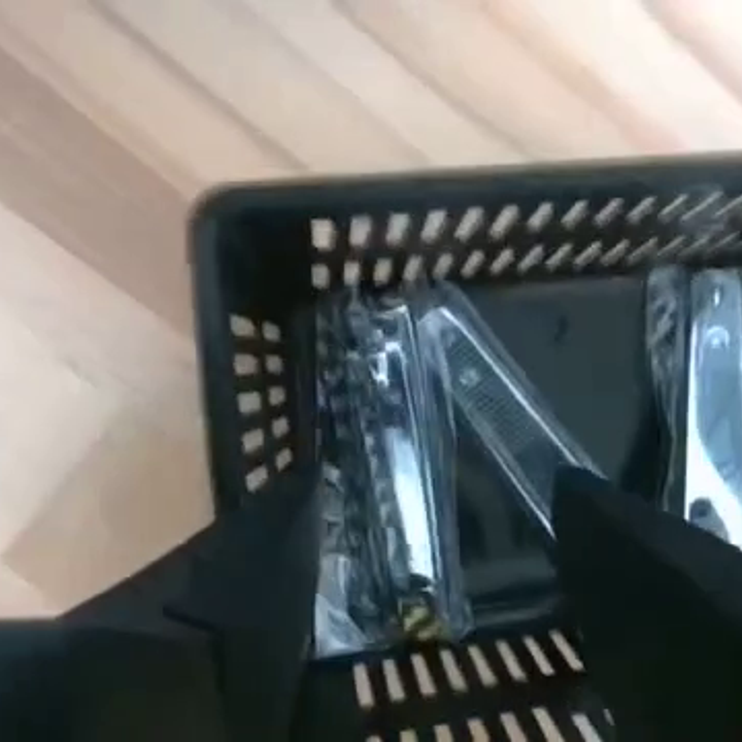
* **camera range to the black bin near x=600, y=392:** 7 inches
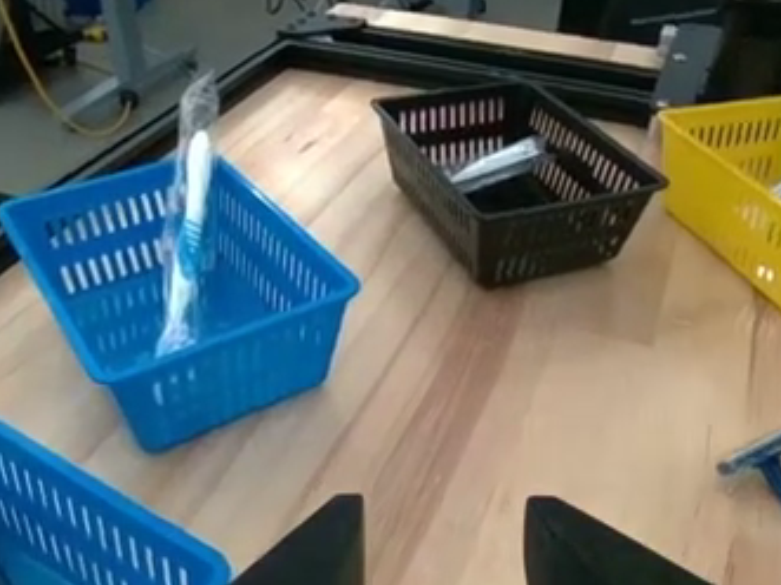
* **camera range to the toothbrush near x=187, y=234:** 14 inches
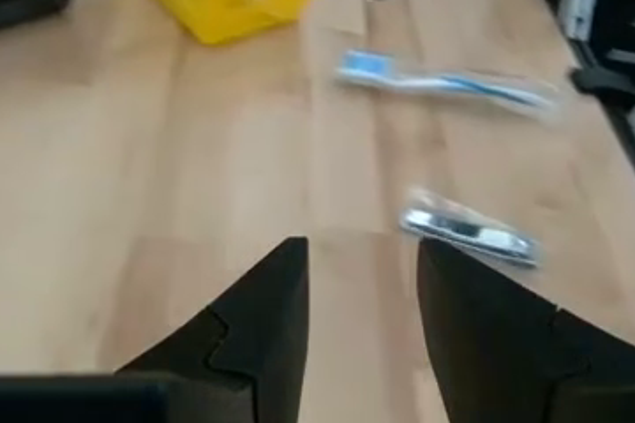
* **camera range to the toothbrush near x=445, y=83:** 16 inches
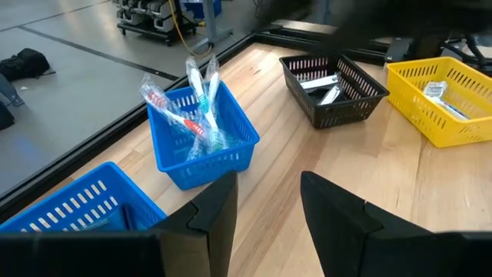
* **camera range to the black bin near x=330, y=91:** 16 inches
